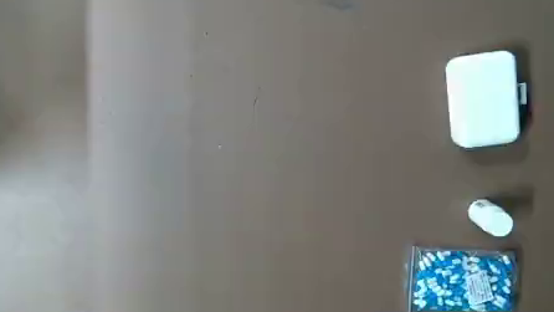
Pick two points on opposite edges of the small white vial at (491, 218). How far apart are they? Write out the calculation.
Real size ≈ 5.5 cm
Edge pixels: (471, 205), (511, 231)
Size in the image = √((511 - 471)² + (231 - 205)²) = 48 px
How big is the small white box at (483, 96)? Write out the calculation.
Real size ≈ 10.9 cm
Edge pixels: (479, 53), (488, 146)
Size in the image = √((488 - 479)² + (146 - 53)²) = 93 px
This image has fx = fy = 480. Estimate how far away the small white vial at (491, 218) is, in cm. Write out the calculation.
Distance from the camera = focal length × real size / size in the image = 480 × 5.5 / 48 = 55.0 cm
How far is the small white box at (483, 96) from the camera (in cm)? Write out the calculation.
Distance from the camera = focal length × real size / size in the image = 480 × 10.9 / 93 = 56.3 cm
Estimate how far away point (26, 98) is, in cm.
60.9
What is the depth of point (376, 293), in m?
0.63
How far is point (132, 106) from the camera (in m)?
0.60
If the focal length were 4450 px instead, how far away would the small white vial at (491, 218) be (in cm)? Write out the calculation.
Distance from the camera = focal length × real size / size in the image = 4450 × 5.5 / 48 = 509.9 cm
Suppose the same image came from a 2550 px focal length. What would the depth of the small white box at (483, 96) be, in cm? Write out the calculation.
Distance from the camera = focal length × real size / size in the image = 2550 × 10.9 / 93 = 298.9 cm
